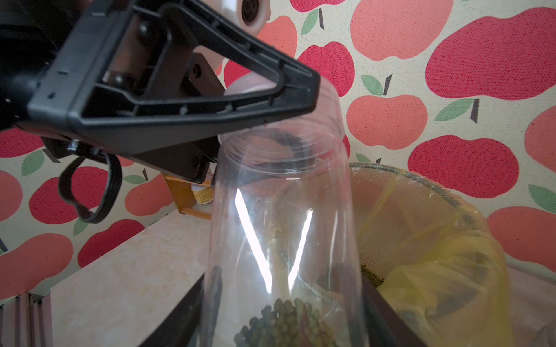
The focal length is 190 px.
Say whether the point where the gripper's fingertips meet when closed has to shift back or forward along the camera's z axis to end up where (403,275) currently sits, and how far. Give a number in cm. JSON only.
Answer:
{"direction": "forward", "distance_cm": 9.2}

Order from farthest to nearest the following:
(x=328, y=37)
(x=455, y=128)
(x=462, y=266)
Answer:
(x=328, y=37), (x=455, y=128), (x=462, y=266)

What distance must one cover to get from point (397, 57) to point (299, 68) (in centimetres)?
50.2

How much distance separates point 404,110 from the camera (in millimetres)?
474

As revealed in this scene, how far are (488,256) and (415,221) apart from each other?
15.0 cm

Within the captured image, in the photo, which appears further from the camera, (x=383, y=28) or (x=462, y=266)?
(x=383, y=28)

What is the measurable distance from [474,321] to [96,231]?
917 millimetres

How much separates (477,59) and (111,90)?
564 mm

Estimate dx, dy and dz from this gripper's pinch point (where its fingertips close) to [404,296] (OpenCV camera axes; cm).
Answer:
(10.6, 5.2, 7.0)

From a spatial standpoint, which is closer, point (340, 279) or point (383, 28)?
point (340, 279)

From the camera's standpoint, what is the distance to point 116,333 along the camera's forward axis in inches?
16.81

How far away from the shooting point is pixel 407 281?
180 mm

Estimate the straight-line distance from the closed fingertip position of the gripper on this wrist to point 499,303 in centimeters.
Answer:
20.0

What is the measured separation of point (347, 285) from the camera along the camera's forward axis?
0.230 feet

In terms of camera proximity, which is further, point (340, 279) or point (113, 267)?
point (113, 267)

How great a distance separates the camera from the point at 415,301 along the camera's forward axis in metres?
0.157

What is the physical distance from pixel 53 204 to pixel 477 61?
1.091 metres

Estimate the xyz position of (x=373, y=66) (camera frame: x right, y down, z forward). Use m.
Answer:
(0.233, -0.232, 0.478)

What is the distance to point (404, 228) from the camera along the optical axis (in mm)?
334

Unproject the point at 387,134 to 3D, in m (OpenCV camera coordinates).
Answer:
(0.288, -0.082, 0.519)

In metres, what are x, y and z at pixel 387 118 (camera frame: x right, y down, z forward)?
(0.280, -0.118, 0.505)

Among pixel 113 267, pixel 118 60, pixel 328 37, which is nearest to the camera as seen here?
pixel 118 60

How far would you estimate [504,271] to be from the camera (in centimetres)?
16.6

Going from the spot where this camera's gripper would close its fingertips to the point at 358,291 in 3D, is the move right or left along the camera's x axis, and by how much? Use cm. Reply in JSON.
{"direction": "right", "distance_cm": 3.0}

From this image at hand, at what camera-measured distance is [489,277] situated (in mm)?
163

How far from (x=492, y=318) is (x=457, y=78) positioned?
1.384 feet

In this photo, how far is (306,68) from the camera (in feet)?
0.229
